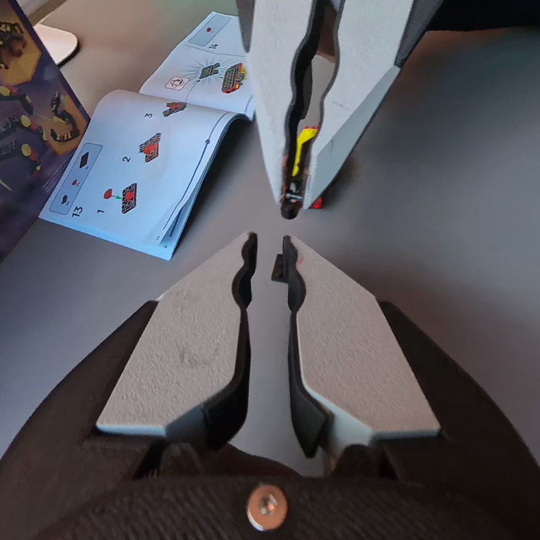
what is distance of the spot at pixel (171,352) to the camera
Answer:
79 mm
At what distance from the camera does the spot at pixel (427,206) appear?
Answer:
206 mm
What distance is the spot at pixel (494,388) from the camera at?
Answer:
155 mm
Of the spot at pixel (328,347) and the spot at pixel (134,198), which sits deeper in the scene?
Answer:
The spot at pixel (134,198)
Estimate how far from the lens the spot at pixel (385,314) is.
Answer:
90 mm
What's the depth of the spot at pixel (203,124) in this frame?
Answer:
223 mm
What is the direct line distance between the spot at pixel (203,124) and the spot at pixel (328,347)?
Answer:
191 mm
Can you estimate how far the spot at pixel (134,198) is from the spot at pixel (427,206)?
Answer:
182 mm
